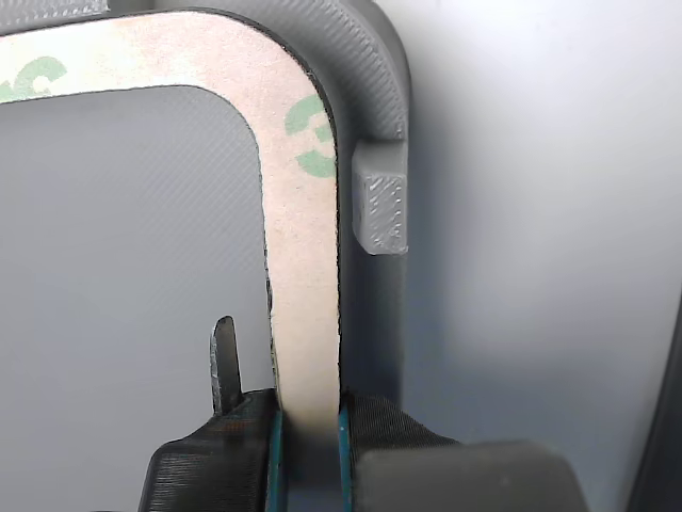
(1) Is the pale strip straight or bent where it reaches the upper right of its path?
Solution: Bent round a curved corner
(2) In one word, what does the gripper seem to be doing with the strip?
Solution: Gripping
(3) What's the z-distance of the point at (x=434, y=69) from the camera?
Solution: Depth: 16.5 centimetres.
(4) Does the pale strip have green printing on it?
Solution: Yes, there are green printed marks on the strip.
